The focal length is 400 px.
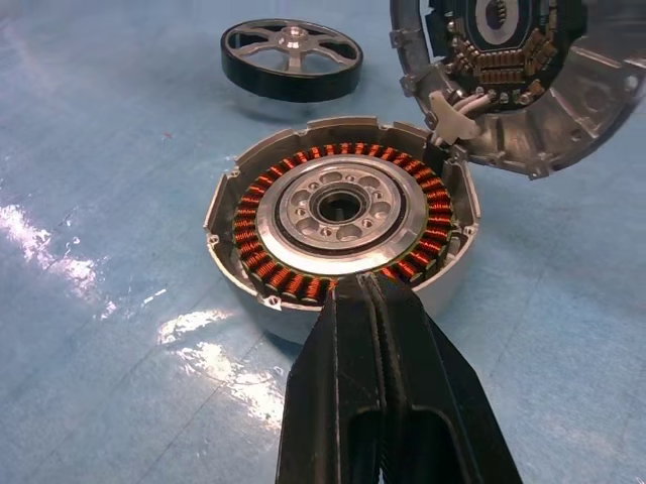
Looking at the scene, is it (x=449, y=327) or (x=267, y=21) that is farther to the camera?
(x=267, y=21)

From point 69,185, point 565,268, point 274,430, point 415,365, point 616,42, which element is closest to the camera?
point 415,365

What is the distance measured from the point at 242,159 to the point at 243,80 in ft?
0.278

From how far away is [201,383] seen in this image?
143mm

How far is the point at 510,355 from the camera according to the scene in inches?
5.26

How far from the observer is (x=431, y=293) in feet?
0.401

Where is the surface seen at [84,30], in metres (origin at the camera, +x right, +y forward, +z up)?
(-0.224, 0.377, 0.205)

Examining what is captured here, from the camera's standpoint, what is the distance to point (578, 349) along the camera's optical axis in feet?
0.434

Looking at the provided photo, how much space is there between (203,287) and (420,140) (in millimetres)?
110

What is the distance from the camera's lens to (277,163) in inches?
6.88

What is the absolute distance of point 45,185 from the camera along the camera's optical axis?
0.230 meters

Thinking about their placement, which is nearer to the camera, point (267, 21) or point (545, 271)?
point (545, 271)

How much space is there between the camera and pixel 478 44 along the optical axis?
127 millimetres

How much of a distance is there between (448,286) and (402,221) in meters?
0.028

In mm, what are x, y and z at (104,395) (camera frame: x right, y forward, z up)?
(-78, 145, -56)

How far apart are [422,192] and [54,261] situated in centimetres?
17.4

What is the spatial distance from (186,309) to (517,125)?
0.455ft

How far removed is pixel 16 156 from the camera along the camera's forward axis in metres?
0.253

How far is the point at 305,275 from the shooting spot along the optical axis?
5.22 inches

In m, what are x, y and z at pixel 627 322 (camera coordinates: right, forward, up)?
(0.107, 0.136, -0.027)

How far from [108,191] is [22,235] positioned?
0.155 ft

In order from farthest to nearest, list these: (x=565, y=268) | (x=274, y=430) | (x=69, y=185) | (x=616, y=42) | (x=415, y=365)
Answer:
(x=69, y=185) > (x=565, y=268) > (x=274, y=430) > (x=616, y=42) > (x=415, y=365)

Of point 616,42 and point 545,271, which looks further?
point 545,271
